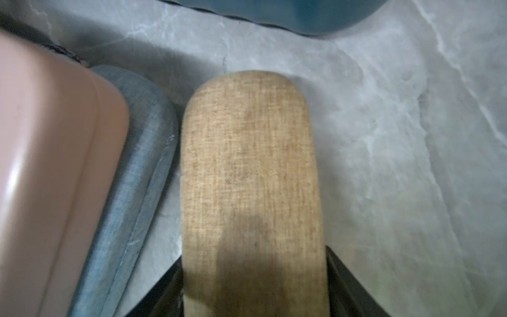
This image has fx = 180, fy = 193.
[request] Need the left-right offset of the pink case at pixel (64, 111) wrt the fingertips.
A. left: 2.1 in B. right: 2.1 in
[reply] A
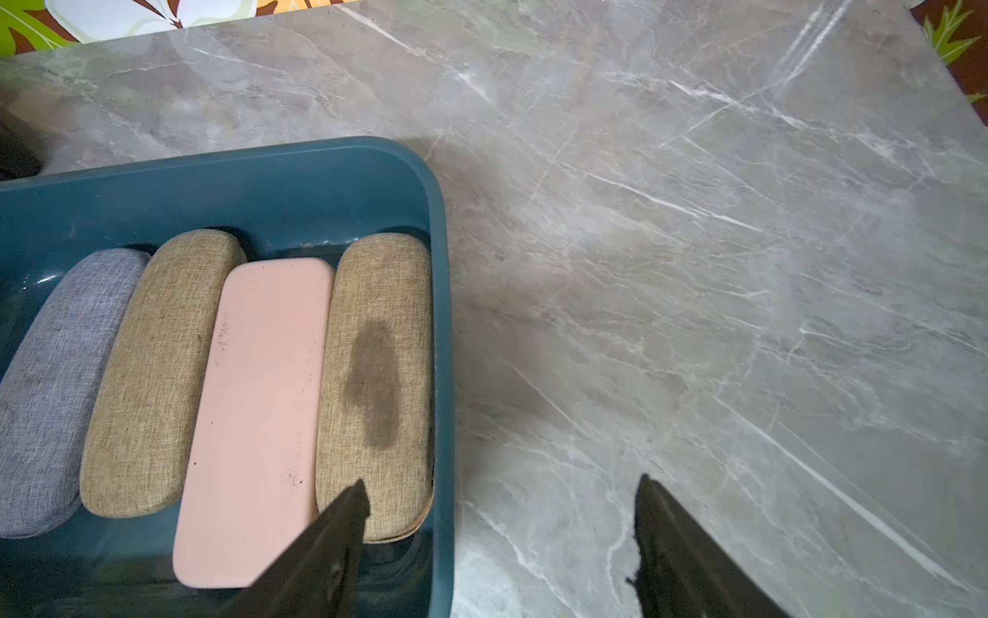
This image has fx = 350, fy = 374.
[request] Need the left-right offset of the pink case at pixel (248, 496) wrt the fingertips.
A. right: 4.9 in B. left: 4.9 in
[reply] B
